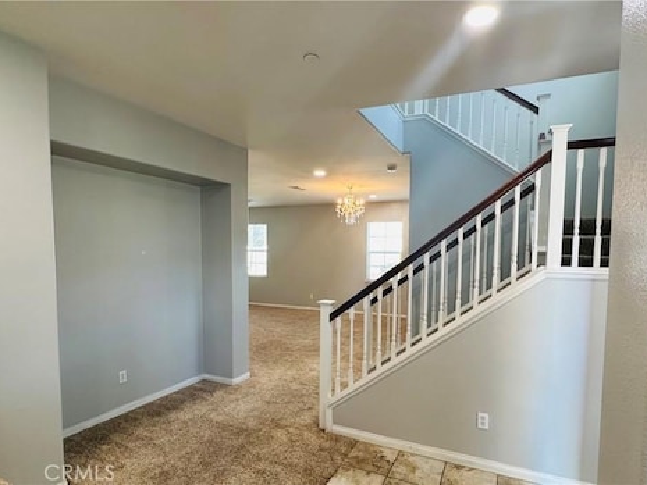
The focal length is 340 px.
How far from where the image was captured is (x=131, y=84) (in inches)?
93.6

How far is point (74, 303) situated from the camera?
295cm

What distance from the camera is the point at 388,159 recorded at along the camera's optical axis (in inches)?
165

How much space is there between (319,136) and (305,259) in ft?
16.6

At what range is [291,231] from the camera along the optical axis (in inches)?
331

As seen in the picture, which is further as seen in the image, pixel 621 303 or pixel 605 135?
pixel 605 135

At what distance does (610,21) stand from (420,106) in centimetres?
255

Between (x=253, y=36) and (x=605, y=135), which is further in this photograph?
(x=605, y=135)

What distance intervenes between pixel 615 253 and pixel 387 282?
1.76m

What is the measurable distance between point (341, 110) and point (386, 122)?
963 mm

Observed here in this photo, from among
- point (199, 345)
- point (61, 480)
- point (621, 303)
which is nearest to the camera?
point (621, 303)

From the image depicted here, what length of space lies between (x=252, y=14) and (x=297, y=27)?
208mm

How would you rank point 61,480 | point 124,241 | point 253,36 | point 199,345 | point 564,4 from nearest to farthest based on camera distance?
point 564,4 < point 253,36 < point 61,480 < point 124,241 < point 199,345

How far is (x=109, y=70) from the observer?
2.19 meters

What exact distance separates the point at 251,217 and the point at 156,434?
260 inches

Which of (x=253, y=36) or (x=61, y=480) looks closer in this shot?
(x=253, y=36)

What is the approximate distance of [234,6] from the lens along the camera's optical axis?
1.54m

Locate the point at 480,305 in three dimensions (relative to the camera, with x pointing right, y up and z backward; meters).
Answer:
(1.04, -0.41, -2.15)

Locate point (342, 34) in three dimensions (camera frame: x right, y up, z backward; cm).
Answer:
(11, 104, -170)

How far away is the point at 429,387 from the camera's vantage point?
91.4 inches

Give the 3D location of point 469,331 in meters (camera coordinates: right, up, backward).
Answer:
(0.97, -0.59, -2.17)

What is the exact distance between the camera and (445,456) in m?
2.28

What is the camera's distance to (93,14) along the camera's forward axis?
1.66 meters
